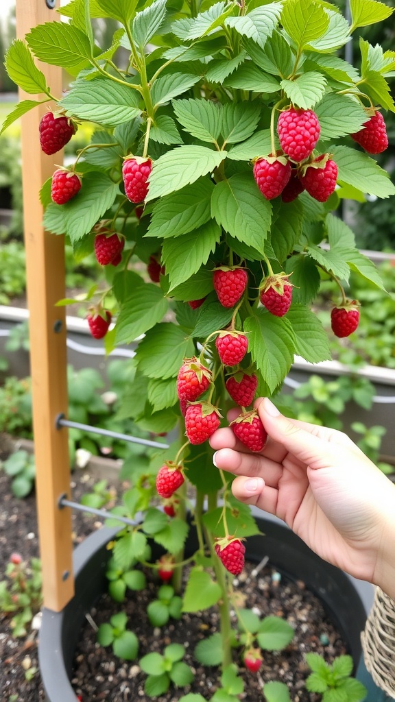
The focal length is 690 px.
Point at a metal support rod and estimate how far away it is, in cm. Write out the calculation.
Location: (108, 432)
Endpoints: (57, 419), (168, 448)
Size in pixels = sqrt((168 - 57)^2 + (448 - 419)^2) = 115 px
Actual size ≈ 12.2 cm
Depth = focal length * actual size / size in pixels = 690 * 12.2 / 115 = 73.2 cm
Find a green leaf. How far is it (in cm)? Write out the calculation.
Location: (271, 346)
Endpoints: (262, 310), (278, 384)
Size in pixels = sqrt((278 - 262)^2 + (384 - 310)^2) = 76 px
Actual size ≈ 5.4 cm
Depth = focal length * actual size / size in pixels = 690 * 5.4 / 76 = 49.0 cm
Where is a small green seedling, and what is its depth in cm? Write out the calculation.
Location: (118, 637)
Endpoints: (109, 623), (134, 659)
Size in pixels = sqrt((134 - 109)^2 + (659 - 623)^2) = 44 px
Actual size ≈ 4.9 cm
Depth = focal length * actual size / size in pixels = 690 * 4.9 / 44 = 76.8 cm
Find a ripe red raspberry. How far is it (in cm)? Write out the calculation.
Location: (298, 133)
Endpoints: (298, 110), (298, 162)
Size in pixels = 162 - 110 = 52 px
Actual size ≈ 3.2 cm
Depth = focal length * actual size / size in pixels = 690 * 3.2 / 52 = 42.5 cm
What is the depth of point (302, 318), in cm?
52.4
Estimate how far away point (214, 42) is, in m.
0.471
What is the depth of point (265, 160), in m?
0.427
